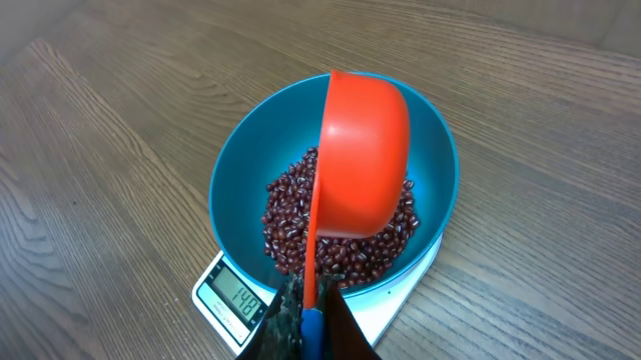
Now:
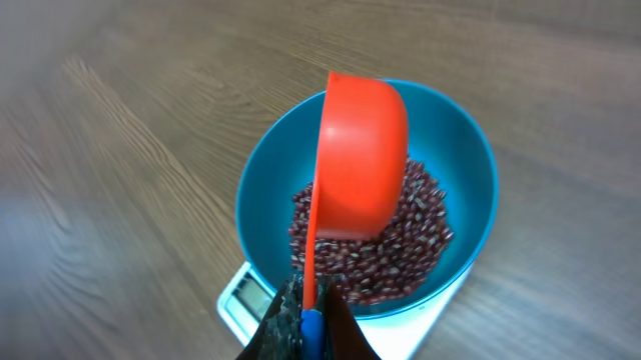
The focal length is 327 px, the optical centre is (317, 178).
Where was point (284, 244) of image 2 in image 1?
[259, 232]
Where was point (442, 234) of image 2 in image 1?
[409, 222]
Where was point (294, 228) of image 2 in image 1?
[268, 216]
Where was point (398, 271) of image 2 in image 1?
[366, 256]
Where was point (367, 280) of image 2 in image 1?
[337, 265]
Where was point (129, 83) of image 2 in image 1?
[101, 70]
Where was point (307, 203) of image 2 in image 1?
[281, 192]
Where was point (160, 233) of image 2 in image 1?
[133, 223]
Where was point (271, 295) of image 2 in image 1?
[247, 284]
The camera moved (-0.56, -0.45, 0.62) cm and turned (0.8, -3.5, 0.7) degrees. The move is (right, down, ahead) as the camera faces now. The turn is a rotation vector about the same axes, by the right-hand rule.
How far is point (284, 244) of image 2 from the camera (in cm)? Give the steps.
In image 1: (259, 232)
Lens distortion: small
Without the rotation = (259, 232) rotated by (-0.8, 3.5, -0.7) degrees = (280, 237)
Disparity in y = 237 - 244 = -7 px, too small to triangulate
Depth by eye ≈ 24.7 cm
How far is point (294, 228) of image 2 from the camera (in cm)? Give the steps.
In image 1: (268, 216)
Lens distortion: small
Without the rotation = (268, 216) rotated by (-0.8, 3.5, -0.7) degrees = (289, 221)
Disparity in y = 221 - 228 = -7 px, too small to triangulate
Depth by eye ≈ 25.6 cm
